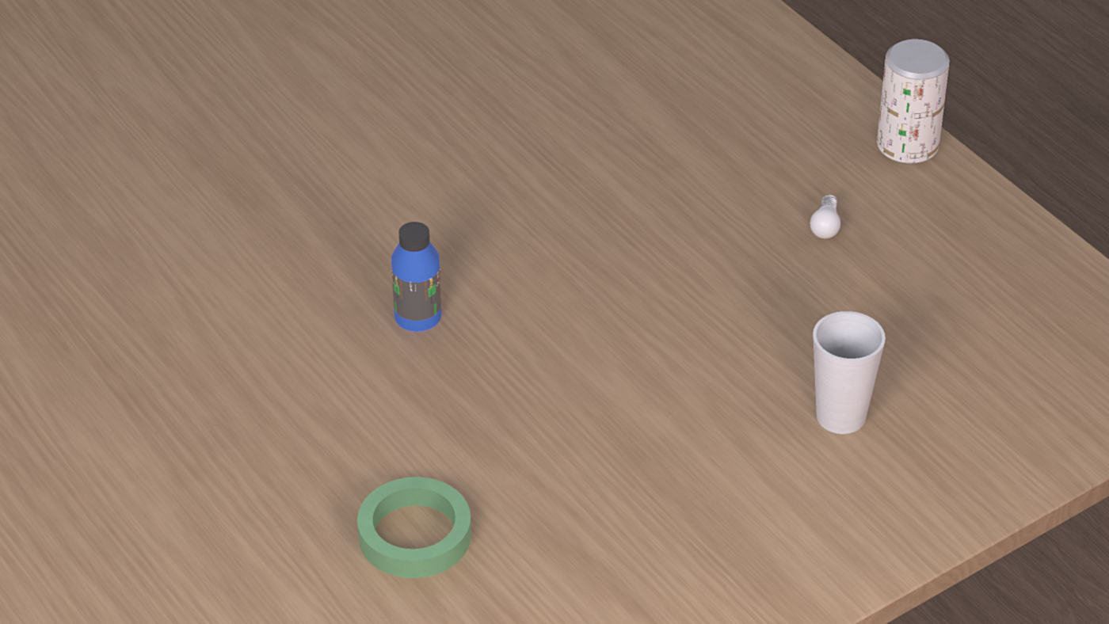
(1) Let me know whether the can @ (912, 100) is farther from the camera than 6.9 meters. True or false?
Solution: false
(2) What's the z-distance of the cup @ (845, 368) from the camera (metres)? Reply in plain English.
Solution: The camera sees the cup @ (845, 368) at a depth of 2.58 meters.
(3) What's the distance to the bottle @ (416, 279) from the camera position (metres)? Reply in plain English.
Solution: In camera coordinates, the bottle @ (416, 279) has a depth of 2.71 meters.
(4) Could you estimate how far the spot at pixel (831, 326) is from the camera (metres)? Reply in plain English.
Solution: In this image, the depth of the spot at pixel (831, 326) is roughly 2.63 meters.
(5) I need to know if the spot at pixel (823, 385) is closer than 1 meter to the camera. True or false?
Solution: false
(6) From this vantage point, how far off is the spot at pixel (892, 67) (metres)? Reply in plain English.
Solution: Looking through the camera, the spot at pixel (892, 67) is about 2.88 meters away.
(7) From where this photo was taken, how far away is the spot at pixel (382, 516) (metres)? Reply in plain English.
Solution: The z-distance from the camera to the spot at pixel (382, 516) is 2.57 meters.
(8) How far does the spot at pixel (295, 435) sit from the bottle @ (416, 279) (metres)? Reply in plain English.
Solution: The distance of the bottle @ (416, 279) from the spot at pixel (295, 435) is about 0.20 meters.
